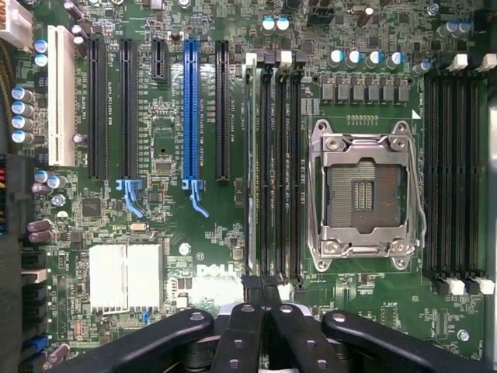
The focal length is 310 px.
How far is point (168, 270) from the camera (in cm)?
20.5
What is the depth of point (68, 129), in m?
0.193
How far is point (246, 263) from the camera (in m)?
0.206
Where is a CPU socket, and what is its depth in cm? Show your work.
Position in the image: (366, 214)
Edges: (365, 135), (366, 257)
Apparent size = √((366 − 365)² + (257 − 135)²) = 122 px
Physical size ≈ 8.3 cm
Distance from the camera = focal length × physical size ÷ apparent size = 310 × 8.3 ÷ 122 = 21.1 cm
